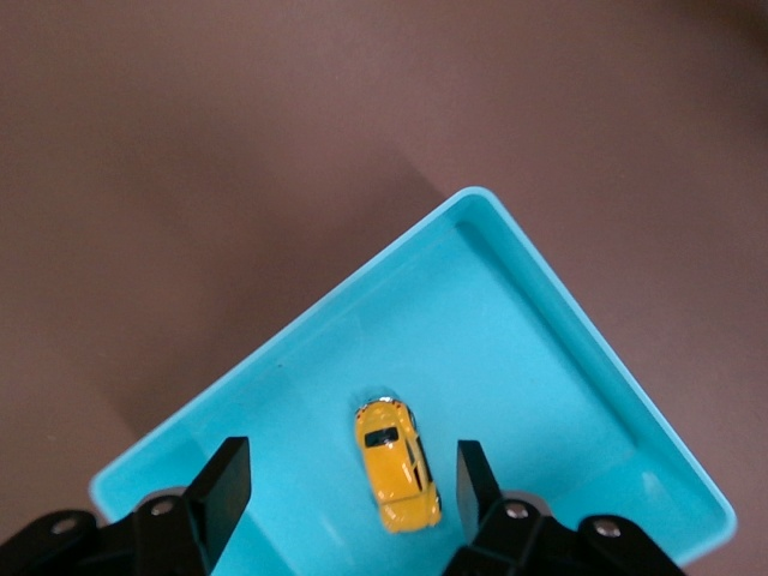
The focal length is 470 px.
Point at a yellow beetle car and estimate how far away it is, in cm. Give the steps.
Pixel: (406, 495)
Edge pixels: (376, 400), (417, 529)
Span in pixels = √((417 − 376)² + (529 − 400)²) = 135 px
Physical span ≈ 10.0 cm
Distance from the camera = focal length × physical span ÷ span in pixels = 470 × 10.0 ÷ 135 = 34.8 cm
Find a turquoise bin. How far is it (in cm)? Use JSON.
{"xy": [457, 323], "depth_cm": 35.7}
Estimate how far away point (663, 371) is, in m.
0.34
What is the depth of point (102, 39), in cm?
37.6
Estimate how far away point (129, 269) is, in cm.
38.8
